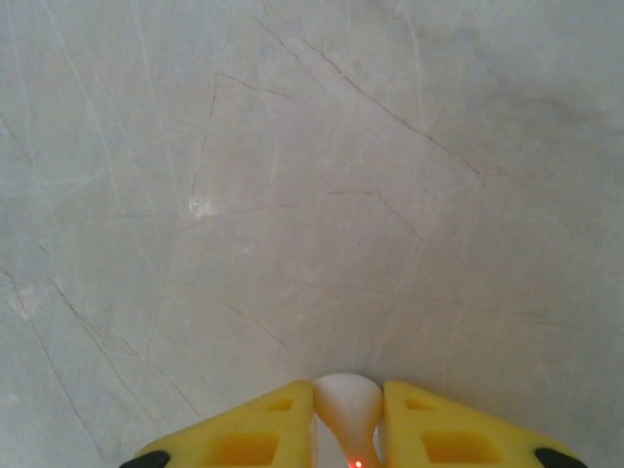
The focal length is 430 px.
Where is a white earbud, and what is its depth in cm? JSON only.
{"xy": [348, 396], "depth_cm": 8.8}
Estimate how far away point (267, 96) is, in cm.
8.7
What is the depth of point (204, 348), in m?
0.107
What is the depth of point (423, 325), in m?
0.087
